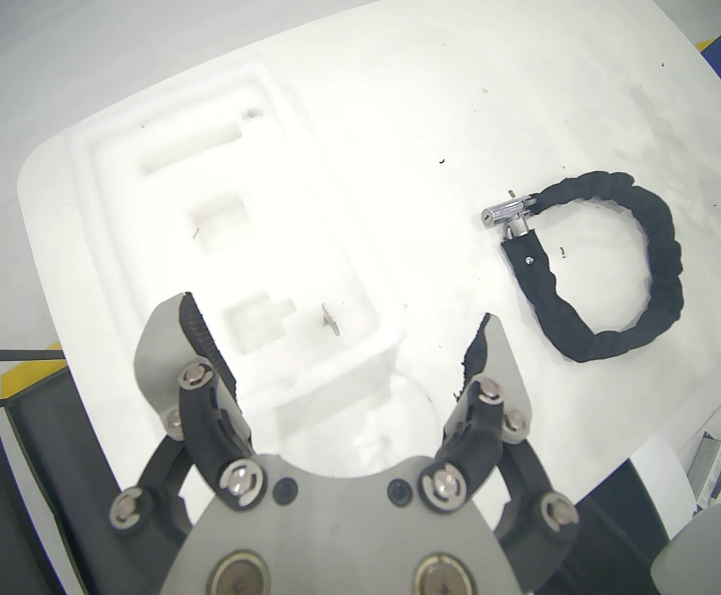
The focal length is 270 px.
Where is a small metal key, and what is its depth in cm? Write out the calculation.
Position in the image: (329, 319)
Opposite edges: (321, 309), (337, 335)
Apparent span = √((337 − 321)² + (335 − 309)²) = 31 px
Physical span ≈ 2.5 cm
Depth = focal length × physical span ÷ apparent span = 270 × 2.5 ÷ 31 = 21.8 cm
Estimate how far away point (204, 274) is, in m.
0.226
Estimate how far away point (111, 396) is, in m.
0.233
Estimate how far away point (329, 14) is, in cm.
31.4
